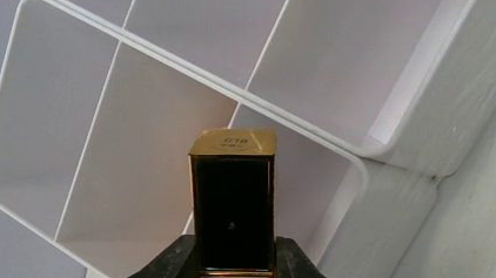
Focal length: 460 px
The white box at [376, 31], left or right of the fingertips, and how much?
2.2 inches to the right

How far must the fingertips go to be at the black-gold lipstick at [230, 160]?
1.5 inches

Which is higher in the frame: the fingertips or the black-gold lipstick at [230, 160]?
the black-gold lipstick at [230, 160]

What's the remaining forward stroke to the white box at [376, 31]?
3.5 inches

